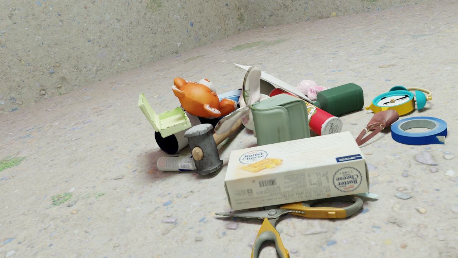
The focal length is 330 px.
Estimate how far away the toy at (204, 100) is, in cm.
80.1
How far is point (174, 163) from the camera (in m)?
0.705
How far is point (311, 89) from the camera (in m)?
0.951
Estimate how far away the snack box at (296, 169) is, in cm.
52.6
